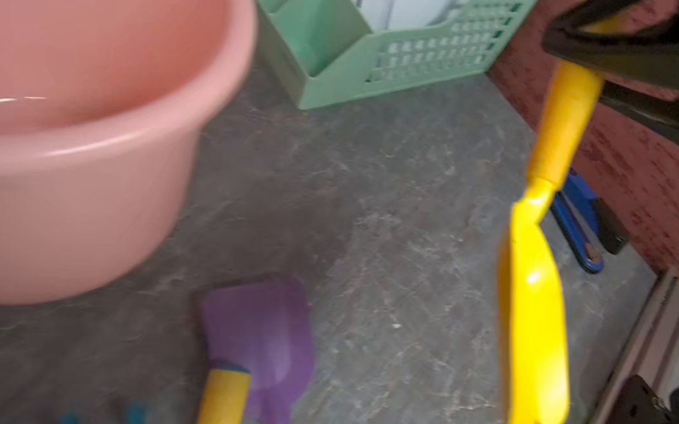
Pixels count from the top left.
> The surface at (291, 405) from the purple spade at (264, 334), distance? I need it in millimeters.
51 mm
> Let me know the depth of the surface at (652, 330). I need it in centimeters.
48.4 cm
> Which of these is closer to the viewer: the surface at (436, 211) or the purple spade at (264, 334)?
The purple spade at (264, 334)
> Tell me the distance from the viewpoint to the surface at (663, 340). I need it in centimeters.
47.8 cm
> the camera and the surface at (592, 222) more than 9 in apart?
Yes
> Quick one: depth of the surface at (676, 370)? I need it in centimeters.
45.8 cm
